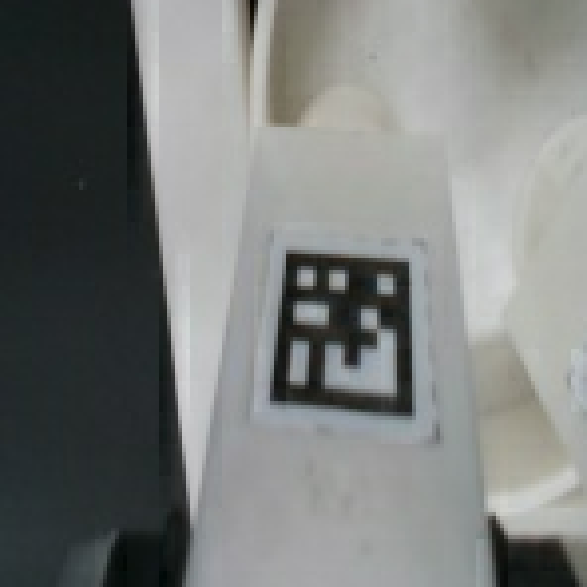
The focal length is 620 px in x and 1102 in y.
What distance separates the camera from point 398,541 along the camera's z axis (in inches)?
2.96

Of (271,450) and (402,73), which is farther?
(402,73)

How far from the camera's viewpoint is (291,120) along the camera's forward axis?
0.14 m

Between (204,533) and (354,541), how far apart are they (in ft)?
0.06

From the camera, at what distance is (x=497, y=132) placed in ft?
0.48

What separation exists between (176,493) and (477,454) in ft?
0.39

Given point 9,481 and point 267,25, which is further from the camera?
point 9,481

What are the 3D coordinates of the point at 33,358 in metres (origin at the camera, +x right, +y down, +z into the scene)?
(-0.073, 0.010, 0.176)

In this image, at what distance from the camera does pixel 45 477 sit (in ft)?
0.61

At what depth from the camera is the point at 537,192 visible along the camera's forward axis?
15.0 cm

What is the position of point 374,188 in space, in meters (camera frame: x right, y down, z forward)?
(0.014, -0.010, 0.109)

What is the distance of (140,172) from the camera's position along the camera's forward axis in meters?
0.16

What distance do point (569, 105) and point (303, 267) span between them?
0.08 m

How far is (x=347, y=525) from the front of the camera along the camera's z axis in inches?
3.02

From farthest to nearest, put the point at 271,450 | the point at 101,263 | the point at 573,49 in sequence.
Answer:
1. the point at 101,263
2. the point at 573,49
3. the point at 271,450

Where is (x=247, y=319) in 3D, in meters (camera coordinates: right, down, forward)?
(-0.007, 0.002, 0.095)

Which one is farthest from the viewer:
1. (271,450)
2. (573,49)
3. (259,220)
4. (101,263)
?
(101,263)

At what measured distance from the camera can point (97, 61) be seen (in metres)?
0.16

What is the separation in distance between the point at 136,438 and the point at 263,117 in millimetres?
80

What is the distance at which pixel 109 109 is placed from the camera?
159 millimetres

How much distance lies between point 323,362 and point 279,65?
59 mm

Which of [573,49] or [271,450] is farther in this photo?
[573,49]
